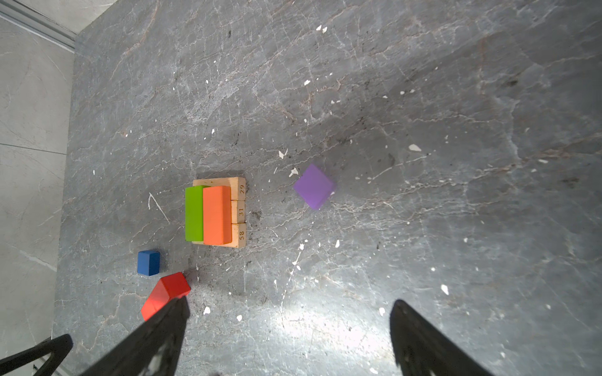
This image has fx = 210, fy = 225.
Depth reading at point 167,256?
The image puts point 167,256 at a depth of 30.6 cm.
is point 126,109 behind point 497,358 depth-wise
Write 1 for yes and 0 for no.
1
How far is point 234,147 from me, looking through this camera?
The scene depth at point 234,147 is 26.3 cm.
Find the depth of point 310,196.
Seen from the camera, point 310,196 lies at a depth of 19.6 cm.
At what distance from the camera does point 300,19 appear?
The scene depth at point 300,19 is 23.2 cm.
